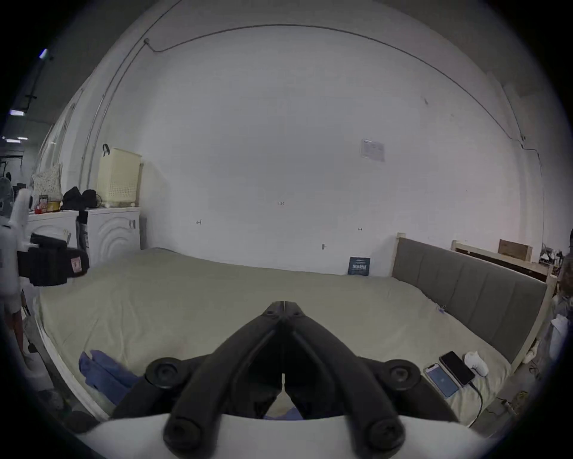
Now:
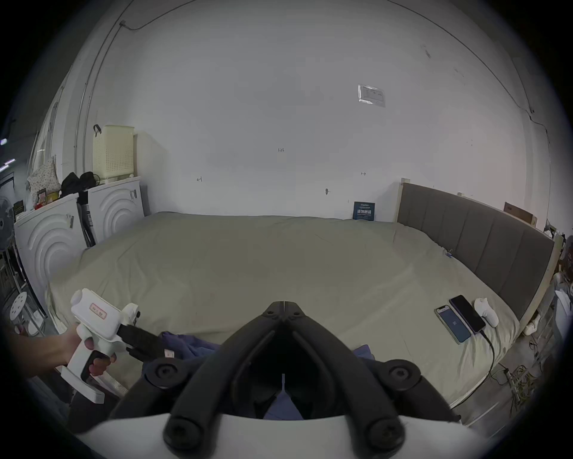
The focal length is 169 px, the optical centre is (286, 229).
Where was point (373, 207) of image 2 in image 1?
[369, 262]
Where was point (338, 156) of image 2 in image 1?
[337, 212]
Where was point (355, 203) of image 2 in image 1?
[351, 259]
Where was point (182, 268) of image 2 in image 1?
[177, 318]
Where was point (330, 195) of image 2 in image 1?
[326, 250]
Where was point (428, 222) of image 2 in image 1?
[422, 277]
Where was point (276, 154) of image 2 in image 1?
[277, 206]
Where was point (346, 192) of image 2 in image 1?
[342, 247]
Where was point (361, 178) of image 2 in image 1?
[358, 234]
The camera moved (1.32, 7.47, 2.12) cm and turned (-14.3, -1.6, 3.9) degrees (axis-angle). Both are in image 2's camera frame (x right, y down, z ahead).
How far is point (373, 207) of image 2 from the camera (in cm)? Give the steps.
Same point in image 1: (369, 262)
Lens distortion: too large to triangulate
Estimated depth ≈ 119.7 cm
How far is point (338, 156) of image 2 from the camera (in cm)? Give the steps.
Same point in image 1: (337, 212)
Lens distortion: too large to triangulate
Estimated depth ≈ 109.1 cm
